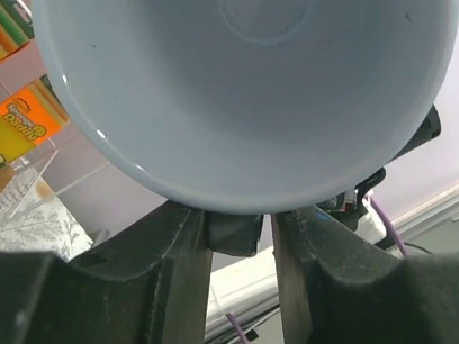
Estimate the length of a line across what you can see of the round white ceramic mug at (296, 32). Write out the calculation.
Actual span ≈ 8.7 cm
Opposite edges: (36, 32), (455, 32)
Apparent span = 455 - 36 = 419 px
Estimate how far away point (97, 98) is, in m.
0.10
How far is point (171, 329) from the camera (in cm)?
6.6
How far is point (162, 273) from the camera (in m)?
0.06
